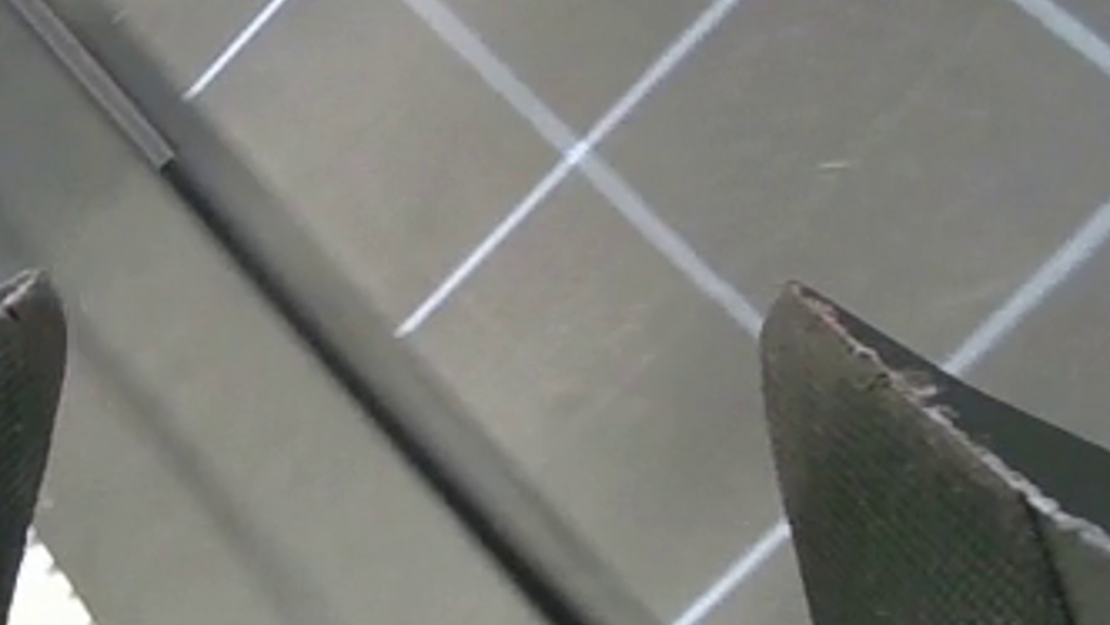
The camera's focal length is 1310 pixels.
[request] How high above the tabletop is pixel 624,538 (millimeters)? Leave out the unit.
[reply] 0
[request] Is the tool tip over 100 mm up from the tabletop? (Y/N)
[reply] Y
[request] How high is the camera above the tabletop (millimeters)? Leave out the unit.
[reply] 349
